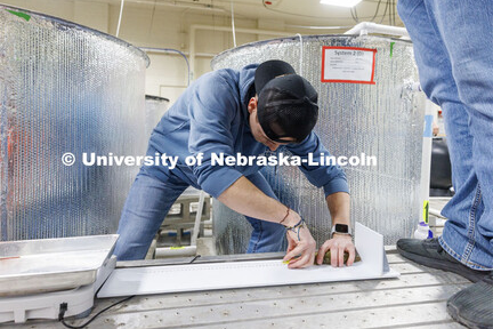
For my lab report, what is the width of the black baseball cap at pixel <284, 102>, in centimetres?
21 cm
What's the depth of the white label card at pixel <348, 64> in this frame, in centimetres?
168 cm
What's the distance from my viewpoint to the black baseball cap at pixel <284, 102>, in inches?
48 in
